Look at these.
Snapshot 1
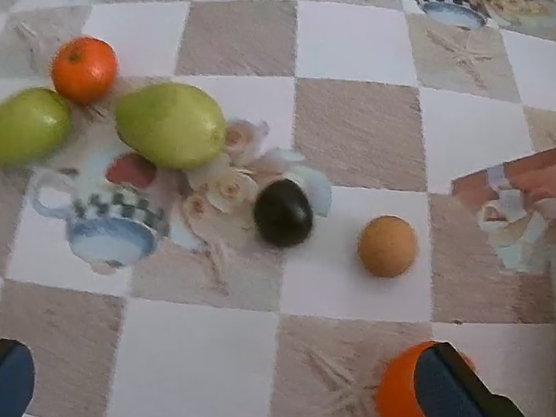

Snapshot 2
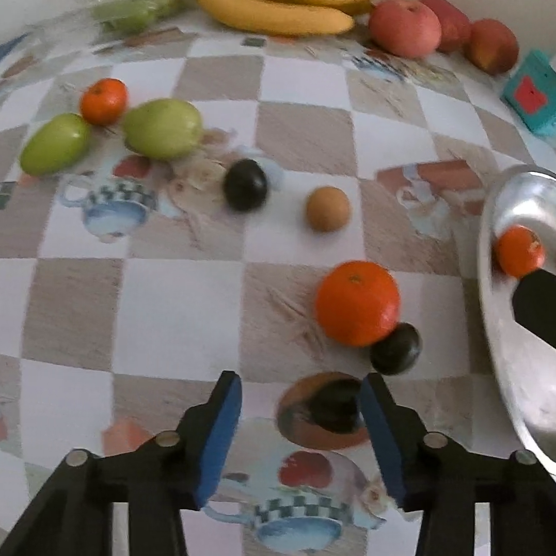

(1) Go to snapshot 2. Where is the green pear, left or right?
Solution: left
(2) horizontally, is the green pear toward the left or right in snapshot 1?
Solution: left
